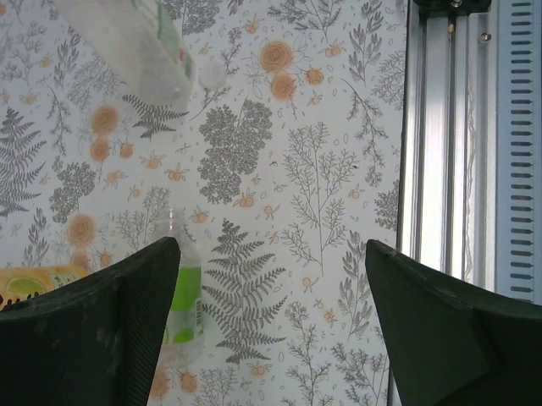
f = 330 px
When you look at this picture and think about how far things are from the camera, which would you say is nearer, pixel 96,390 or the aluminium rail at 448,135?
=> Depth-wise, of pixel 96,390 and the aluminium rail at 448,135, the nearer is pixel 96,390.
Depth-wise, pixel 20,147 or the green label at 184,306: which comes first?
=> In the depth comparison of pixel 20,147 and the green label at 184,306, the closer one is the green label at 184,306.
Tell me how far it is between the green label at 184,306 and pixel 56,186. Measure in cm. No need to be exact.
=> From the green label at 184,306 to pixel 56,186 it is 26 centimeters.
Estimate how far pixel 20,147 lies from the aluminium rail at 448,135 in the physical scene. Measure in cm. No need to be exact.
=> As the crow flies, the aluminium rail at 448,135 to pixel 20,147 is 55 centimeters.
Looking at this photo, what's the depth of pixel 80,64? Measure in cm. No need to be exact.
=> Pixel 80,64 has a depth from the camera of 46 centimeters.
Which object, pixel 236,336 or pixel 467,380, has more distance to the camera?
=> Of pixel 236,336 and pixel 467,380, the one with the larger depth is pixel 236,336.
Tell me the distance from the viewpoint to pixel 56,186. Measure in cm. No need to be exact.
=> The photo places pixel 56,186 at a depth of 44 centimeters.
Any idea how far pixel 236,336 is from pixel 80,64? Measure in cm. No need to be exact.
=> Pixel 80,64 lies at a distance from pixel 236,336 of about 42 centimeters.
